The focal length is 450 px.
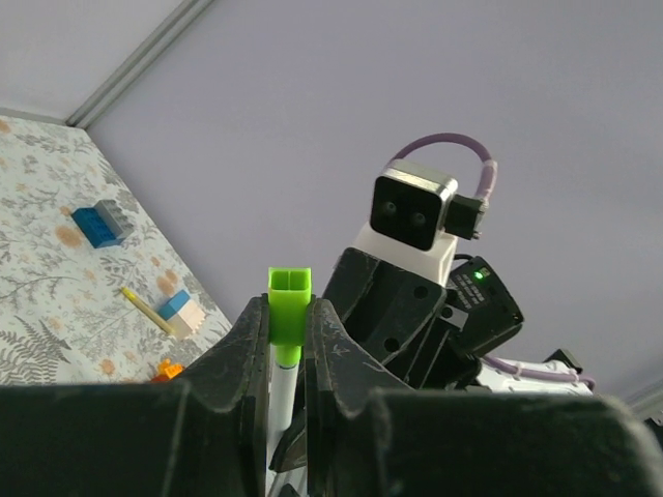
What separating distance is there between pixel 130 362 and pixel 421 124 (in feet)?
1.971

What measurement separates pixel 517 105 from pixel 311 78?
355mm

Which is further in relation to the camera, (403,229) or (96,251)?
(96,251)

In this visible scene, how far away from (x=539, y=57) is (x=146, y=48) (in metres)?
0.690

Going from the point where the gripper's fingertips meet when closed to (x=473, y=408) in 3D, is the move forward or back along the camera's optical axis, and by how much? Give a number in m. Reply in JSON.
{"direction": "back", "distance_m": 0.115}

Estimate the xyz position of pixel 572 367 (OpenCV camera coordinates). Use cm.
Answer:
(26.7, 13.3, 51.2)

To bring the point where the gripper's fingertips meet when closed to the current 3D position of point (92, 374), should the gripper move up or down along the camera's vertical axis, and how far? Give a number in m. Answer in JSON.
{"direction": "down", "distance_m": 0.127}

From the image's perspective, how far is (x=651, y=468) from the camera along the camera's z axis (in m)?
0.033

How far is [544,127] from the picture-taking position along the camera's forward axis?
0.765 metres

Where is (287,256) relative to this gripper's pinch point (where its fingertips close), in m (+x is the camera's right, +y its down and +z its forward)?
(-0.073, -0.005, 0.706)

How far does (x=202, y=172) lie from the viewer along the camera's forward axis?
0.851 metres

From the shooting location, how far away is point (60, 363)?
0.467 meters

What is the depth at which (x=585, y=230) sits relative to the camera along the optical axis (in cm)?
77.9

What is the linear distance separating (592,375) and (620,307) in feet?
0.428

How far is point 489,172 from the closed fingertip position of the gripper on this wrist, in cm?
19.5

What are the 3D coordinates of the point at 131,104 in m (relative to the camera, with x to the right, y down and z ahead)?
(-0.395, -0.284, 0.849)

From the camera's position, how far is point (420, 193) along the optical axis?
248mm

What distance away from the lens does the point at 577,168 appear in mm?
767

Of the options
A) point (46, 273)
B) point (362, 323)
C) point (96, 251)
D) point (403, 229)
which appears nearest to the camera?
point (362, 323)

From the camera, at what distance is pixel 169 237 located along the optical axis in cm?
87.7

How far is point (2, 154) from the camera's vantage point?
597 millimetres

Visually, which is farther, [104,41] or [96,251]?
[104,41]

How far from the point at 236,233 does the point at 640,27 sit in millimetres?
748

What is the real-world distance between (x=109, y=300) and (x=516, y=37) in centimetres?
75.9

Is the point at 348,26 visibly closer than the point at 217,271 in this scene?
Yes

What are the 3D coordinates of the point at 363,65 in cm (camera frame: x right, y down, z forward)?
(5.4, -32.1, 78.9)

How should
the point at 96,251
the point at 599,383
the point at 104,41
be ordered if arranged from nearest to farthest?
the point at 96,251, the point at 104,41, the point at 599,383
